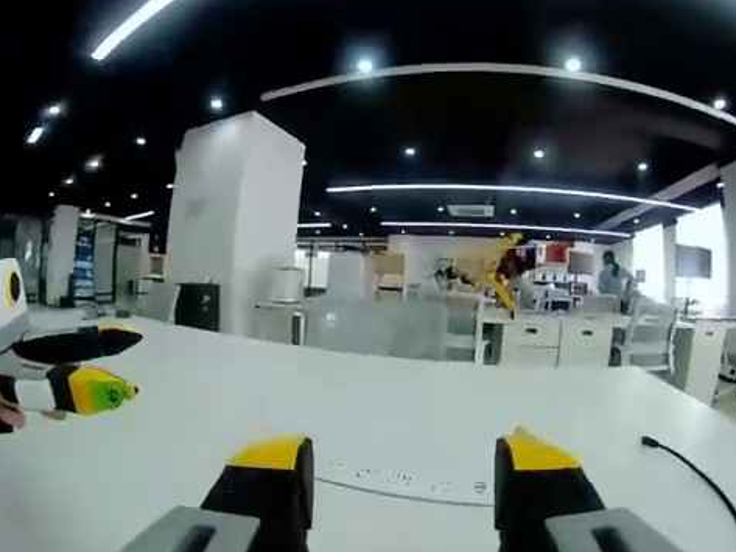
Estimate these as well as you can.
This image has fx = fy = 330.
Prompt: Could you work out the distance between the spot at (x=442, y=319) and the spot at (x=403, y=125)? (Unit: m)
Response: 3.37 m.

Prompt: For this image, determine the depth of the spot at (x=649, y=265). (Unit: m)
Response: 4.47 m.

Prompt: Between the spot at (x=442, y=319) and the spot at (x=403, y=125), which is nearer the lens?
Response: The spot at (x=442, y=319).

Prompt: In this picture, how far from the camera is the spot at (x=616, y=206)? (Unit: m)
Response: 4.64 m.

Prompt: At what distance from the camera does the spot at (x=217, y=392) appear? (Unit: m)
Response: 0.55 m.

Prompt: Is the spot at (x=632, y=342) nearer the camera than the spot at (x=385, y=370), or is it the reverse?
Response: The spot at (x=385, y=370).

